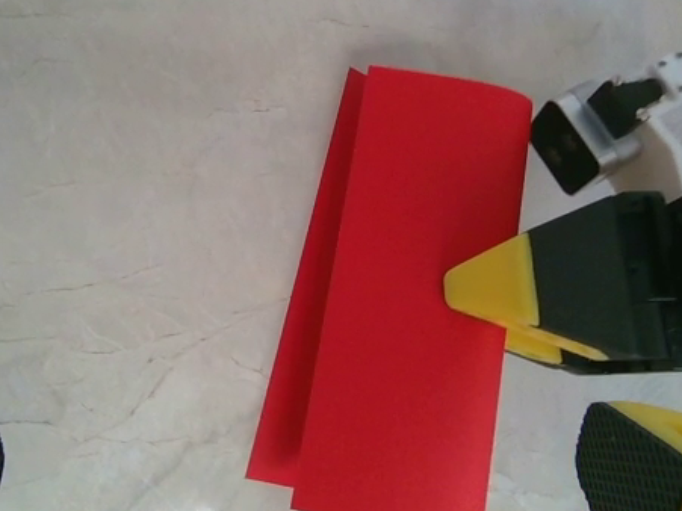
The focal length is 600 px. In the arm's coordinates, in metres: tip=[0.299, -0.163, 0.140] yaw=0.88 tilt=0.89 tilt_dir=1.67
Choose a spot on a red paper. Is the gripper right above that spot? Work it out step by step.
Red paper: pixel (275, 452)
Going straight down, the gripper lands at: (26, 364)
Gap right in the picture: about 0.100 m
Gap up in the picture: about -0.044 m
Picture right, in the arm's axes = (cos(yaw), sin(yaw)) = (cos(0.88), sin(0.88)) = (0.637, 0.771)
Picture up, in the arm's axes = (-sin(yaw), cos(yaw)) = (-0.771, 0.637)
Move = gap right * picture right + gap up * picture up = 0.100 * (0.637, 0.771) + (-0.044) * (-0.771, 0.637) = (0.098, 0.049) m
Goal = tip + move = (0.299, -0.163) + (0.098, 0.049) = (0.397, -0.114) m
Length of the move = sqrt(0.098^2 + 0.049^2) = 0.110 m
Lined up (within 0.02 m)? 0.110 >= 0.02, so no
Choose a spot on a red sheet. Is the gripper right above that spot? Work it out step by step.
Red sheet: pixel (392, 452)
Going straight down, the gripper lands at: (26, 364)
Gap right in the picture: about 0.124 m
Gap up in the picture: about -0.040 m
Picture right, in the arm's axes = (cos(yaw), sin(yaw)) = (cos(0.88), sin(0.88)) = (0.637, 0.771)
Picture up, in the arm's axes = (-sin(yaw), cos(yaw)) = (-0.771, 0.637)
Move = gap right * picture right + gap up * picture up = 0.124 * (0.637, 0.771) + (-0.040) * (-0.771, 0.637) = (0.110, 0.070) m
Goal = tip + move = (0.299, -0.163) + (0.110, 0.070) = (0.409, -0.093) m
Length of the move = sqrt(0.110^2 + 0.070^2) = 0.130 m
Lined up (within 0.02 m)? 0.130 >= 0.02, so no
